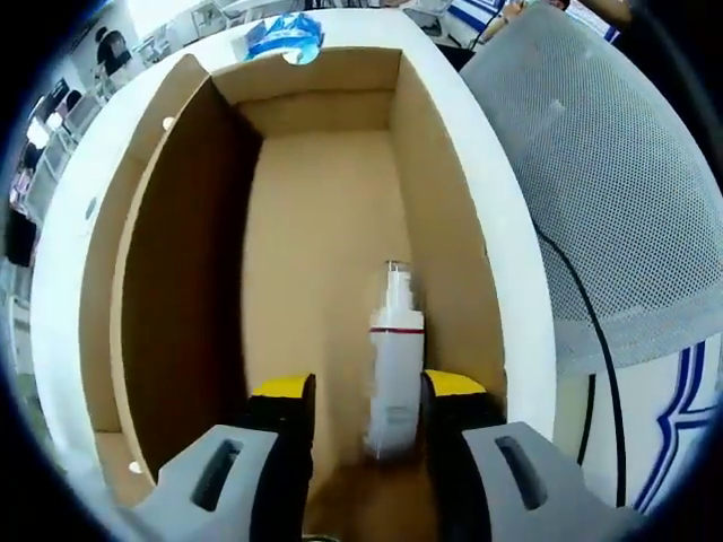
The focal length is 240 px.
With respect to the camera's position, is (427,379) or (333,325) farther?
(333,325)

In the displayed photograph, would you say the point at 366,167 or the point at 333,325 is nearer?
the point at 333,325

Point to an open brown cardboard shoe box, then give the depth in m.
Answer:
(305, 215), 0.171 m

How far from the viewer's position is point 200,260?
0.411 feet

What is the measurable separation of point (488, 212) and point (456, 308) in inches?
4.96

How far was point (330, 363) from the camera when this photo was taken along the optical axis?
14.3cm

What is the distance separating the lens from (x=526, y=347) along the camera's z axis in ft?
0.52

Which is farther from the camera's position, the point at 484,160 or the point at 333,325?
the point at 484,160

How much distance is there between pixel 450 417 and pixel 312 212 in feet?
0.51

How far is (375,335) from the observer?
130 millimetres

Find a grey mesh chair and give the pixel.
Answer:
[599,169]

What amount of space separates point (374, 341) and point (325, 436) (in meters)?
0.08

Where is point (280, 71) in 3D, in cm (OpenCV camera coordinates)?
(-6.7, -14.8, 12.4)

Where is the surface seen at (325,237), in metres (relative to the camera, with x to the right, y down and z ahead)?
(-0.031, -0.022, 0.167)

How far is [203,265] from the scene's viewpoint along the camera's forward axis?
0.421 feet

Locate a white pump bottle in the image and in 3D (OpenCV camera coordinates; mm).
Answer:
(393, 356), at (13, 47, 122)

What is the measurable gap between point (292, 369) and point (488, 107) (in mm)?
369

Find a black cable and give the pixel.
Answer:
(590, 302)

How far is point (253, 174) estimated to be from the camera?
179 mm

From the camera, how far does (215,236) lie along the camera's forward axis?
143 millimetres

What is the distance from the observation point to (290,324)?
148 millimetres
